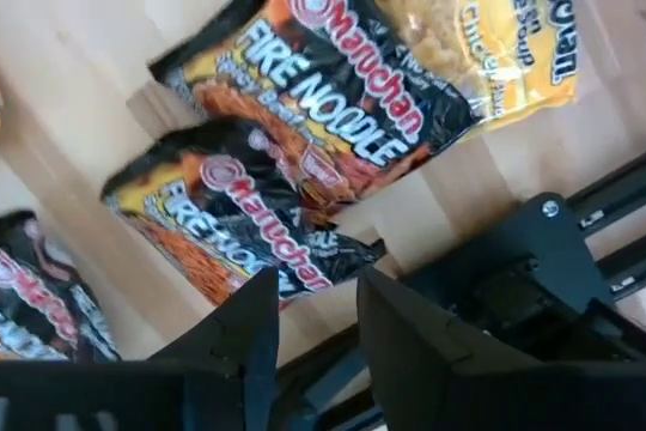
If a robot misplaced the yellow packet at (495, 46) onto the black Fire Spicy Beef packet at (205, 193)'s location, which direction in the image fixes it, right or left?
right
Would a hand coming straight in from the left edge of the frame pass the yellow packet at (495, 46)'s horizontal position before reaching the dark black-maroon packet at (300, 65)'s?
no
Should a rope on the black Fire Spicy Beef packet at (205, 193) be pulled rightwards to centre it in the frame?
yes
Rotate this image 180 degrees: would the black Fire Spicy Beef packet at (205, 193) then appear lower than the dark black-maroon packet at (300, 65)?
no
